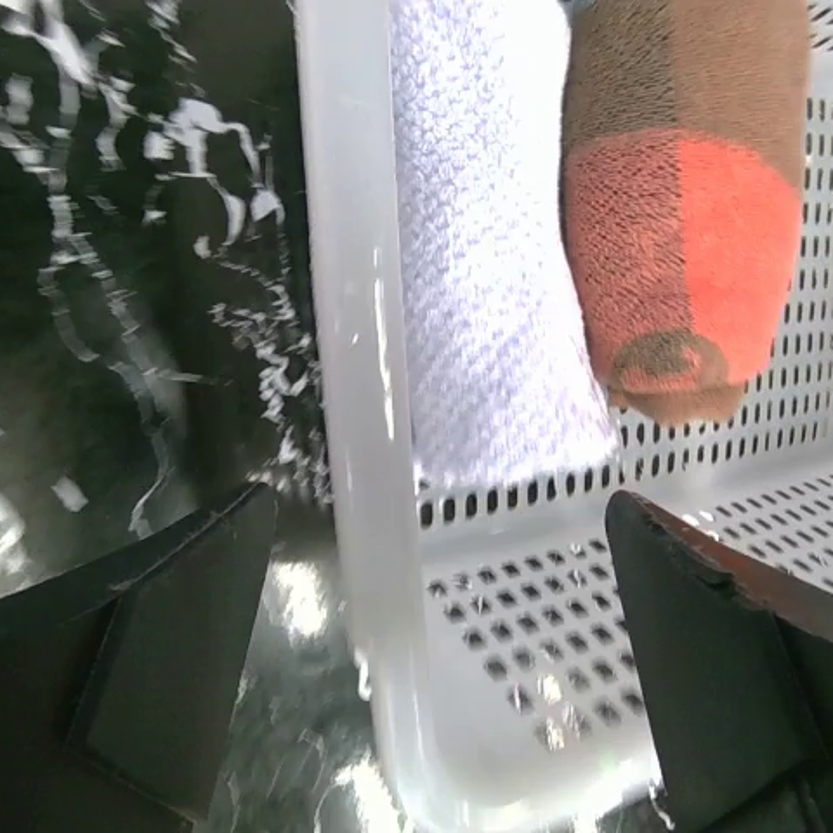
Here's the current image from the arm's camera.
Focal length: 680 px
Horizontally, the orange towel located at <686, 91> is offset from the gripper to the right.
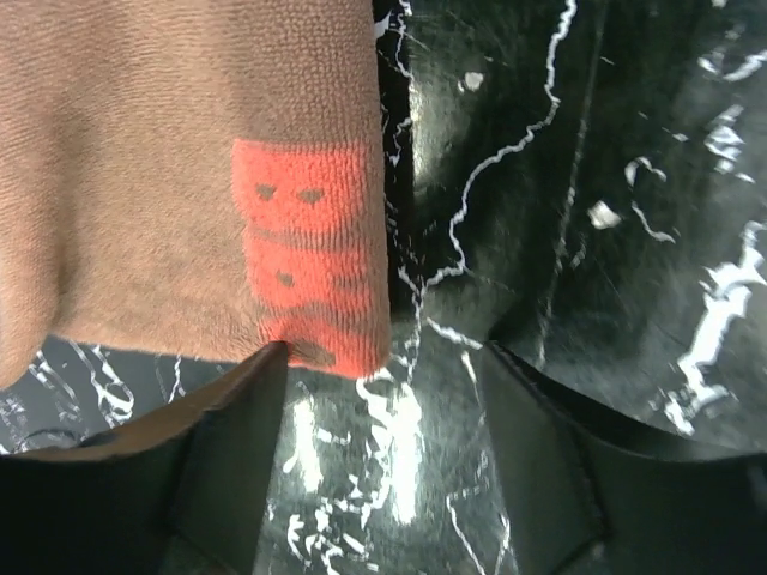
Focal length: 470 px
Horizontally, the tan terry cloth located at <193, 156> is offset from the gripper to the left.
